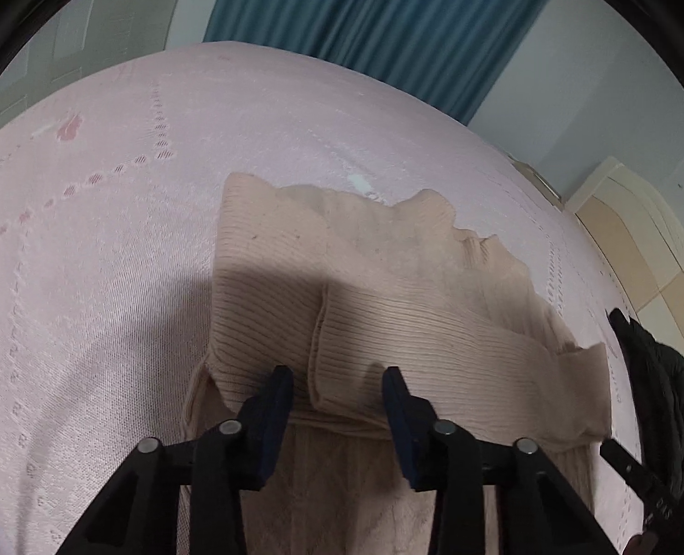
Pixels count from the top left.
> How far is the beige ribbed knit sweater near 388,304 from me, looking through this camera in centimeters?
15.3 cm
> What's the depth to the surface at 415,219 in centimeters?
23.6 cm
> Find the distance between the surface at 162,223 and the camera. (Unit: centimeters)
15.4 cm
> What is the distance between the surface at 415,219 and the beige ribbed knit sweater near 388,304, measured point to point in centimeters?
11.3 cm
